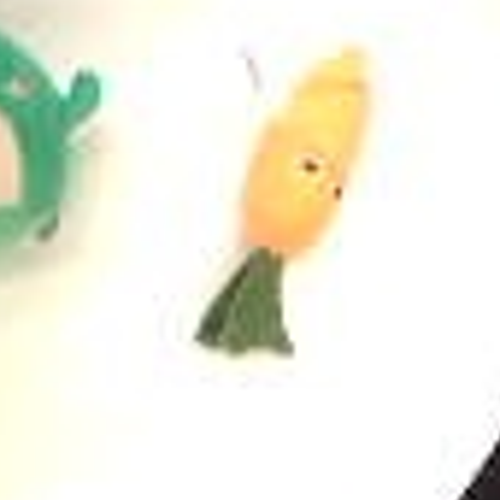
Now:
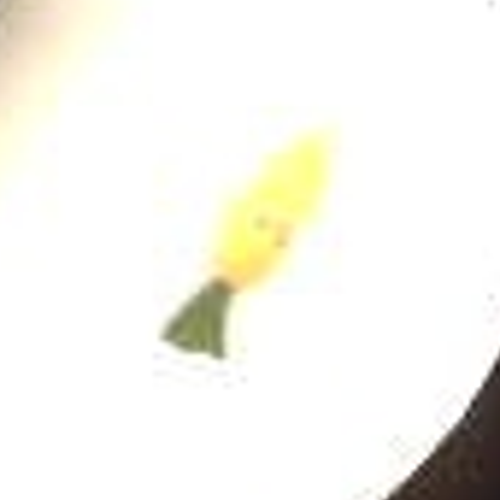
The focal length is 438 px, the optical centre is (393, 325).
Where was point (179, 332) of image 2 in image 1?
[221, 328]
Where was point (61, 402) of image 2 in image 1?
[85, 452]
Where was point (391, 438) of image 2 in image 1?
[476, 401]
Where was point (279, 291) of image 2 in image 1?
[330, 252]
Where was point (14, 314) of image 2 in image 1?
out of view
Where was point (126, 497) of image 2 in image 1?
out of view
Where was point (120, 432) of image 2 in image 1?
[170, 471]
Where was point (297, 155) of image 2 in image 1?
[334, 79]
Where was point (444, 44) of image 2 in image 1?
out of view
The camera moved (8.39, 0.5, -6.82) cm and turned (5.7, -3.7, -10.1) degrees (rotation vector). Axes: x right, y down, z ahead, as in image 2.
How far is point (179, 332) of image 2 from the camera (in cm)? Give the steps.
In image 1: (221, 328)
Lens distortion: too large to triangulate
Estimated depth ≈ 31.7 cm
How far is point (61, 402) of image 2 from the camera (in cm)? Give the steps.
In image 1: (85, 452)
Lens distortion: too large to triangulate
Estimated depth ≈ 30.3 cm
